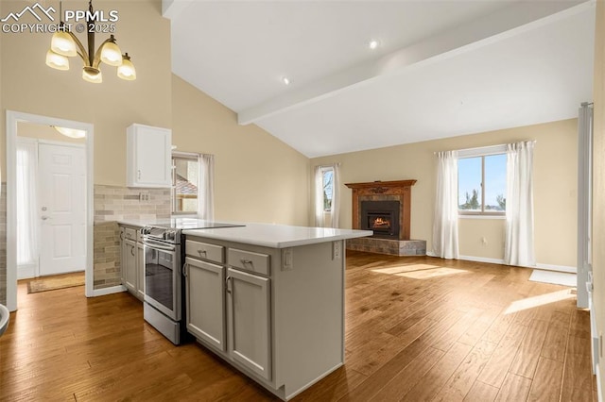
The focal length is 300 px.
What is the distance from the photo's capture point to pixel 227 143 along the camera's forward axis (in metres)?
6.84

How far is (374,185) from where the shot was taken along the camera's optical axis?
7.19 m

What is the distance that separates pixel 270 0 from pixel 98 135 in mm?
2777

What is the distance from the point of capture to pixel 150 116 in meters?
4.20

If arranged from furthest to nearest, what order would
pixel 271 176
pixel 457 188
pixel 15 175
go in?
pixel 271 176 → pixel 457 188 → pixel 15 175

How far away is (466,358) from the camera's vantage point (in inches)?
85.0

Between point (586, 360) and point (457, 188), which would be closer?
point (586, 360)

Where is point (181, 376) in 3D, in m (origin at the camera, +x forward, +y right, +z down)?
(1.91, -0.77, 1.13)

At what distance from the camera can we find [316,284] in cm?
187

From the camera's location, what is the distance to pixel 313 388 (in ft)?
5.90

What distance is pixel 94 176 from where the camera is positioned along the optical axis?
12.3 ft

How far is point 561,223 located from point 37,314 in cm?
721

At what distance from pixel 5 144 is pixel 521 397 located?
16.1 ft

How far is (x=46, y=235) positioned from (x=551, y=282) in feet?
24.3

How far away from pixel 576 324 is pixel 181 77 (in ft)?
23.3

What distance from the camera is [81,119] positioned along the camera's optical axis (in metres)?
3.65

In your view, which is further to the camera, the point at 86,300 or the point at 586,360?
the point at 86,300

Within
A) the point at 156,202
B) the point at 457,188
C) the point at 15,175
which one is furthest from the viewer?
the point at 457,188

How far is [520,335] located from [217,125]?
6256 mm

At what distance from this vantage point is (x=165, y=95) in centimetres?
433

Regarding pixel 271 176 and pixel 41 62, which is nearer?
pixel 41 62

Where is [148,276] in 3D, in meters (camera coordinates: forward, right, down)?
(2.74, -1.41, 0.70)

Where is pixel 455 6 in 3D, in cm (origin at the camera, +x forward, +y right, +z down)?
(329, 168, -215)
